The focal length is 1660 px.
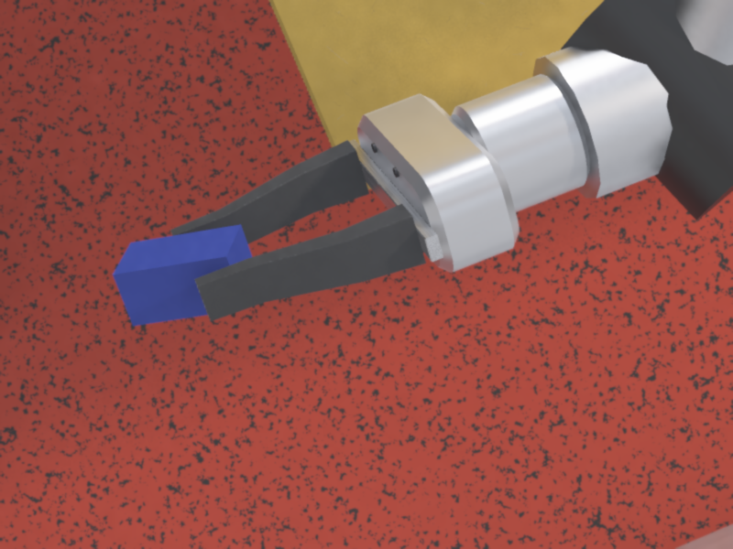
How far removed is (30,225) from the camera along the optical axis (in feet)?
5.692

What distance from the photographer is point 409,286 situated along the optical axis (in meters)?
1.704

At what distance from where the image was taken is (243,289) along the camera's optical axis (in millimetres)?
739

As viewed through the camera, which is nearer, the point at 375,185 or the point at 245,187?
the point at 375,185

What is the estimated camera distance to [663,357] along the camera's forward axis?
5.512 feet

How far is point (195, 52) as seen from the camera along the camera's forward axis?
5.735 feet

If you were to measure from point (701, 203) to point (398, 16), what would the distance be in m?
0.243

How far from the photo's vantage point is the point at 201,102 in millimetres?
1741

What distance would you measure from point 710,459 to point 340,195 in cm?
95.0

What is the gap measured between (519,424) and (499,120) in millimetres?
947

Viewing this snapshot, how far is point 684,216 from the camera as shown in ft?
5.567

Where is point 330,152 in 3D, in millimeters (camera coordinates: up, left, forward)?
(60, 18, 814)

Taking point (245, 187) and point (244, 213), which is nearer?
point (244, 213)

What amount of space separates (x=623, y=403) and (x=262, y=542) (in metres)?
0.392

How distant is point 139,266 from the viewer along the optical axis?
75.6 cm

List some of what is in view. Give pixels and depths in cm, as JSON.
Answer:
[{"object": "block", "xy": [174, 271], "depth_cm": 74.9}]

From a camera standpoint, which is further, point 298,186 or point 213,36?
point 213,36

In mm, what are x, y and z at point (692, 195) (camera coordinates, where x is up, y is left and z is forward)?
(37, -153, 781)
